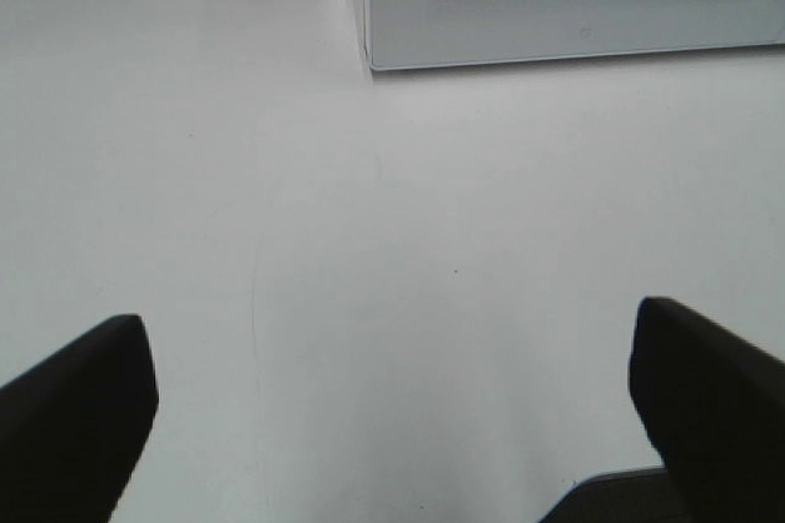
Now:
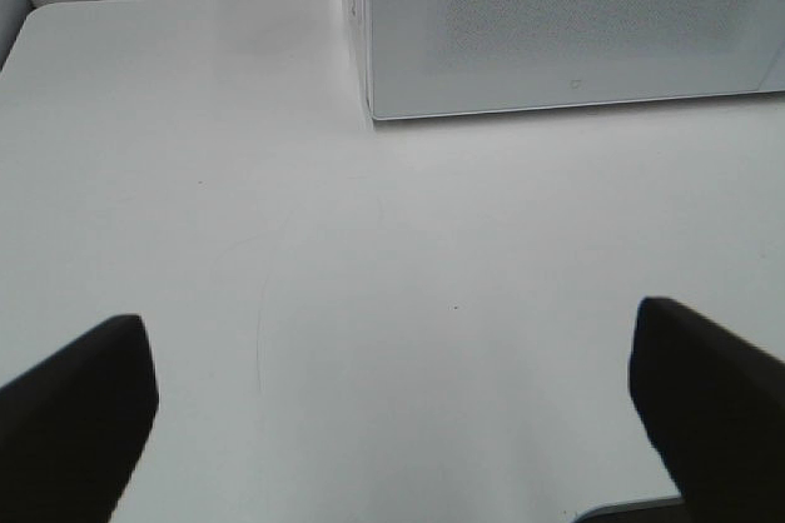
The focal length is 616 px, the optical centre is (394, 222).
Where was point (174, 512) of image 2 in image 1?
[168, 478]
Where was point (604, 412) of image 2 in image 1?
[605, 379]
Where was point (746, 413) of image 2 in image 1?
on the gripper
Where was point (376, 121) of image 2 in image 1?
[374, 72]
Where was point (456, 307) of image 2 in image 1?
[456, 270]
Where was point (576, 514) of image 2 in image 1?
[574, 482]
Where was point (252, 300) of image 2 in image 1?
[245, 261]
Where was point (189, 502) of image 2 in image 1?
[183, 468]
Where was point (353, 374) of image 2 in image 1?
[350, 339]
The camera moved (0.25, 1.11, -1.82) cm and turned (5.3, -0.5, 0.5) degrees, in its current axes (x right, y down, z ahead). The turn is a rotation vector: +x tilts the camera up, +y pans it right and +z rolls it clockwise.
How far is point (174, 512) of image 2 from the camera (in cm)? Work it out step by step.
Match in image 1: (168, 478)
Lens distortion: small
With the camera's turn undone = (168, 478) rotated by (-5.3, 0.5, -0.5) degrees = (167, 549)
Disparity in y = 549 - 512 = 37 px
Pixels from centre = 549 - 222 = 327 px
Depth = (focal length * move down - pixels from centre * move ahead) / disparity = (616 * 1.11 - 327 * (-1.82)) / 37 = (683.76 - (-595.14)) / 37 = 1278.9 / 37 = 34.6 cm
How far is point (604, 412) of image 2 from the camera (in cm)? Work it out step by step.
Match in image 1: (605, 379)
Lens distortion: small
With the camera's turn undone = (605, 379) rotated by (-5.3, 0.5, -0.5) degrees = (619, 440)
Disparity in y = 440 - 412 = 28 px
Pixels from centre = 440 - 222 = 218 px
Depth = (focal length * move down - pixels from centre * move ahead) / disparity = (616 * 1.11 - 218 * (-1.82)) / 28 = (683.76 - (-396.76)) / 28 = 1080.52 / 28 = 38.6 cm
